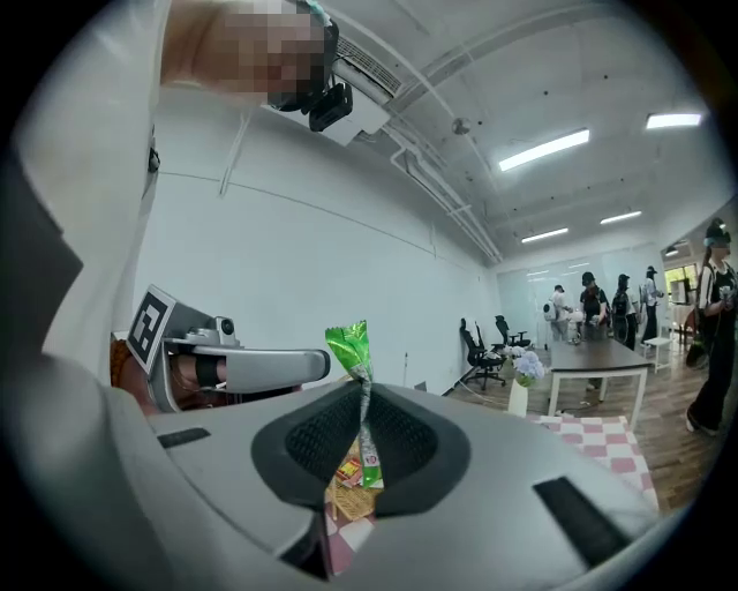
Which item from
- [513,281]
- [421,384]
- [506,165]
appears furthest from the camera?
[513,281]

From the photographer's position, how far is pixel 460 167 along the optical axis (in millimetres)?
2301

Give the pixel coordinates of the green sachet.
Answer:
(352,346)

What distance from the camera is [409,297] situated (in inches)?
72.58

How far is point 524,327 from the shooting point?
11.542 ft

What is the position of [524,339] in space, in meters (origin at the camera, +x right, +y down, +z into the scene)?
(3.638, 1.039, 3.094)

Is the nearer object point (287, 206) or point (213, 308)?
point (213, 308)

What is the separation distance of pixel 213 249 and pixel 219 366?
3.567 feet

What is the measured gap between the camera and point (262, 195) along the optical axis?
1015 millimetres

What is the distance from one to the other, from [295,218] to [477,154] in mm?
2041

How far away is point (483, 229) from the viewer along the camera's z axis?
8.617 feet

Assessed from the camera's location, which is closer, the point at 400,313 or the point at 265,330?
the point at 265,330

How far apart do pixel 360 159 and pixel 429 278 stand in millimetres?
1667

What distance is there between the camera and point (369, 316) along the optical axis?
57.38 inches

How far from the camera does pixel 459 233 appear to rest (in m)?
3.208

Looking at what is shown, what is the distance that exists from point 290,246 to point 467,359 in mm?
2928

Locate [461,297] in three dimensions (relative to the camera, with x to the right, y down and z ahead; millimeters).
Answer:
(1680, 46, 2794)

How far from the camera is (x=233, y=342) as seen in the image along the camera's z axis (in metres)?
0.166
